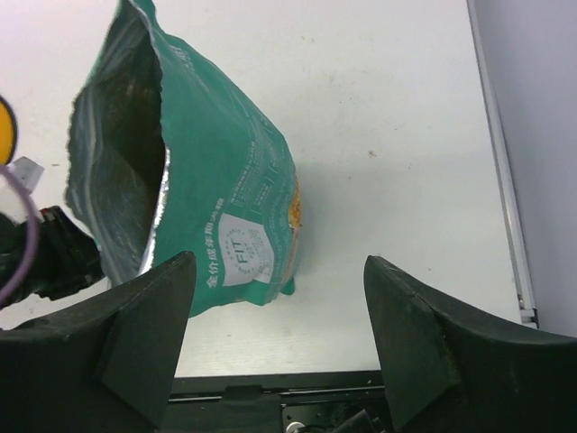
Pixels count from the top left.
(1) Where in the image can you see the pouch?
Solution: x=225, y=180
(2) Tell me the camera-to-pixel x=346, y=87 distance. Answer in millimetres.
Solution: 570 mm
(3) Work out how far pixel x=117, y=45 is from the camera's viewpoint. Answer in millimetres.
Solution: 208 mm
